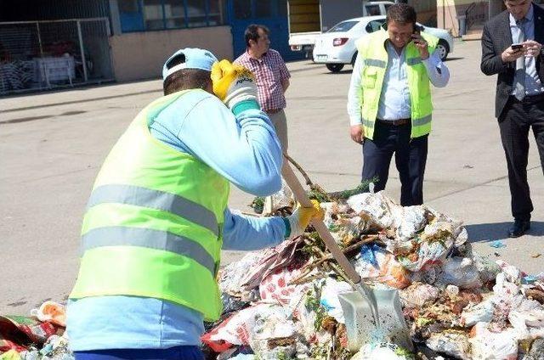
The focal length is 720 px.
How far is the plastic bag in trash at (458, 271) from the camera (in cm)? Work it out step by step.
Edge pixels: (439, 275), (479, 275)
Real span: about 23.0 cm
Apparent span = 479 - 439 = 40 px
Depth = focal length * real span / apparent span = 720 * 23.0 / 40 = 414.0 cm
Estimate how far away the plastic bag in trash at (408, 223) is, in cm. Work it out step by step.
Edge pixels: (406, 206), (406, 241)
Real span: about 20.7 cm
Apparent span = 241 - 206 = 35 px
Depth = focal length * real span / apparent span = 720 * 20.7 / 35 = 425.8 cm
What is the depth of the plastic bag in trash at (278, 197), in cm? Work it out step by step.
Edge pixels: (290, 188), (263, 215)
Real span: about 23.7 cm
Apparent span = sqrt((290 - 263)^2 + (215 - 188)^2) = 38 px
Depth = focal length * real span / apparent span = 720 * 23.7 / 38 = 449.1 cm
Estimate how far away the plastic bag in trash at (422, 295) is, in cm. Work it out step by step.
Edge pixels: (399, 296), (439, 291)
Real span: about 22.3 cm
Apparent span = sqrt((439 - 399)^2 + (296 - 291)^2) = 40 px
Depth = focal length * real span / apparent span = 720 * 22.3 / 40 = 401.4 cm
